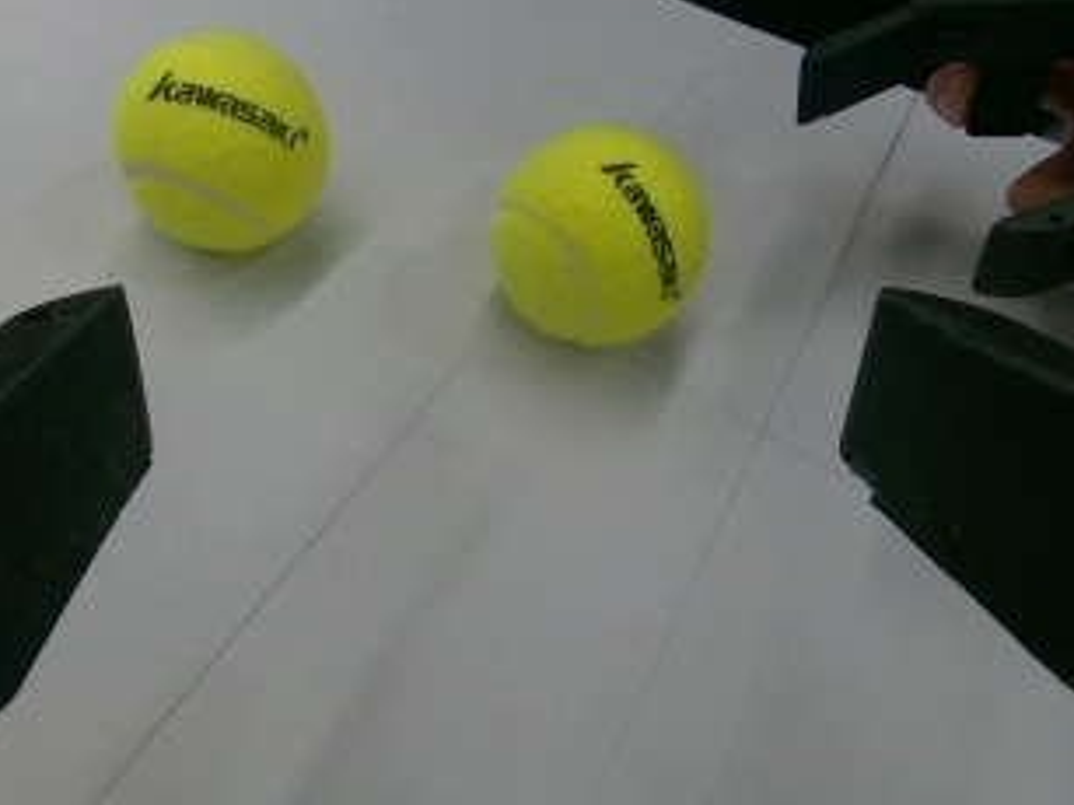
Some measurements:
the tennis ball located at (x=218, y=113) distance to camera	213 mm
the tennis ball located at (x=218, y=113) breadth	62 mm
